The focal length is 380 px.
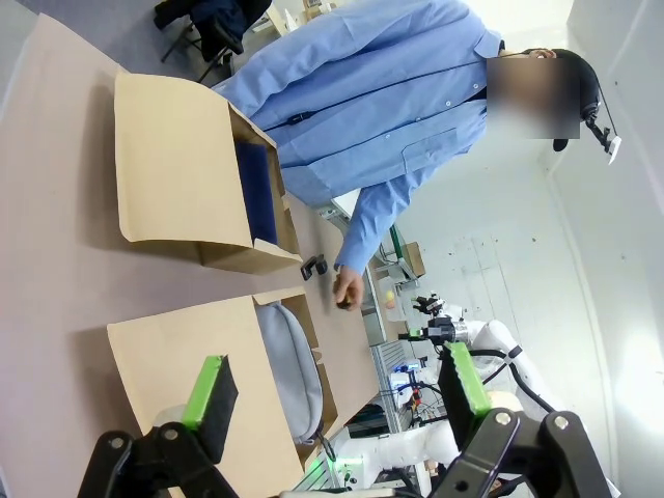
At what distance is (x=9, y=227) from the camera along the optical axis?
0.758 ft

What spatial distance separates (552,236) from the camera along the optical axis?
10.893 feet

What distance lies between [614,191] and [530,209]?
101.3 centimetres

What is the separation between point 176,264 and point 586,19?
132.80 inches

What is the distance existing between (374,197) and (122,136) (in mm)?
699

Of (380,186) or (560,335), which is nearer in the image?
(380,186)

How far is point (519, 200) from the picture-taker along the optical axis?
3502 millimetres

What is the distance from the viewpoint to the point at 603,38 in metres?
2.01

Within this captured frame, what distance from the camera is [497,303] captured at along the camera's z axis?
331.3cm

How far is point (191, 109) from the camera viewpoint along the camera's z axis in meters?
0.43

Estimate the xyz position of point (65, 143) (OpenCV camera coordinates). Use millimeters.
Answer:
(-275, -115, 309)

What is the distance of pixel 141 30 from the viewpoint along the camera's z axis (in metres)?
1.67

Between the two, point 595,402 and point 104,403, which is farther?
point 595,402

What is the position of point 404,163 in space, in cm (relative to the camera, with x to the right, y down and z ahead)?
(17.2, -21.6, 86.3)

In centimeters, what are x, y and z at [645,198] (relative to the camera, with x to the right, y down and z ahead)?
(238.8, -42.5, 212.1)

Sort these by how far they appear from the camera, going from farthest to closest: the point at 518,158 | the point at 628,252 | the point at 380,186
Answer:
the point at 518,158, the point at 628,252, the point at 380,186

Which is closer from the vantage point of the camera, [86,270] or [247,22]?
[86,270]

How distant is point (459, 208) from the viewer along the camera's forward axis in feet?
11.97

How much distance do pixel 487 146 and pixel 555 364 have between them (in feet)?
7.28

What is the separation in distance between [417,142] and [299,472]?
705 mm

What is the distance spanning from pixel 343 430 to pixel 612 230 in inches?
115.24

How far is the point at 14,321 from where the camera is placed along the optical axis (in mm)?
218

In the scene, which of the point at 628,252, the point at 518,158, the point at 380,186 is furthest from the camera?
the point at 518,158
